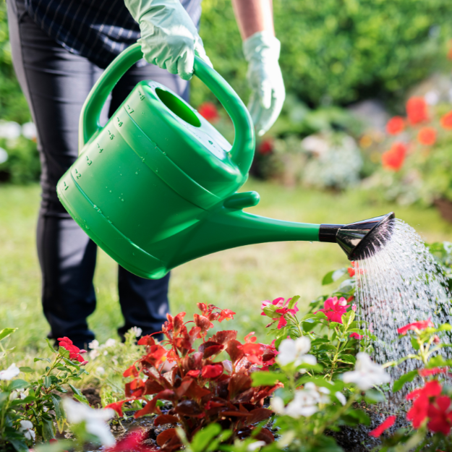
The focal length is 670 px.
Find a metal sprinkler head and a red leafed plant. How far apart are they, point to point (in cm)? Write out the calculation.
Metal sprinkler head: at (359, 236), depth ≈ 107.7 cm
Red leafed plant: at (201, 378), depth ≈ 102.1 cm
Offset across the image ≈ 33.1 cm
Depth offset = 107.7 − 102.1 = 5.6 cm
Distance = √(offset across the image² + depth offset²) = √(33.1² + 5.6²) = 33.6 cm
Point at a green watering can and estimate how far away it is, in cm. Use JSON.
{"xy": [176, 180], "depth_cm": 109.2}
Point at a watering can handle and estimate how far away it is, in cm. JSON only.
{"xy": [205, 77], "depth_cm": 112.2}
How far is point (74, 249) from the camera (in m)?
1.472
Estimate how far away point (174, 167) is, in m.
1.085
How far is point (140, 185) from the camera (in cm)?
110.6
